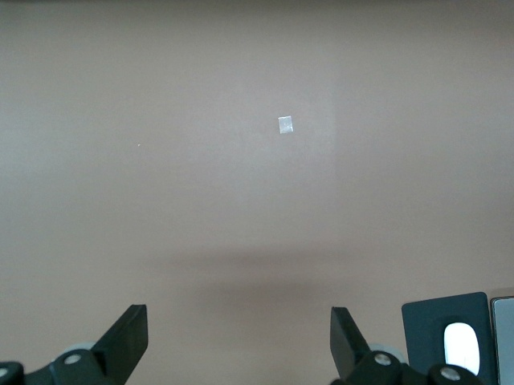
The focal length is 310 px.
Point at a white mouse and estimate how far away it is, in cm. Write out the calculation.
Position in the image: (461, 342)
Edge pixels: (444, 348), (478, 348)
Size in the image = 478 - 444 = 34 px
Actual size ≈ 6.0 cm
Depth = focal length * actual size / size in the image = 310 * 6.0 / 34 = 54.7 cm
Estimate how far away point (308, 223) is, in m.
0.588
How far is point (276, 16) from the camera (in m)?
0.568
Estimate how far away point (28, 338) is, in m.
0.612
